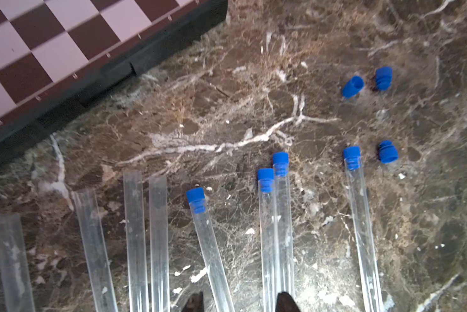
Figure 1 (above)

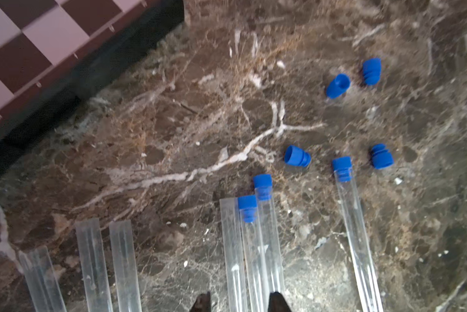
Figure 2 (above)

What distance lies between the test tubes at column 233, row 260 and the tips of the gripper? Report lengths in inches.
3.4 inches

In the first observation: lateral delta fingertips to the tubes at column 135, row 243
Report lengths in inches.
Left 3.5 inches

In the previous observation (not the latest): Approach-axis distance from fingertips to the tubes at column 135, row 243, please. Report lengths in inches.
3.2 inches

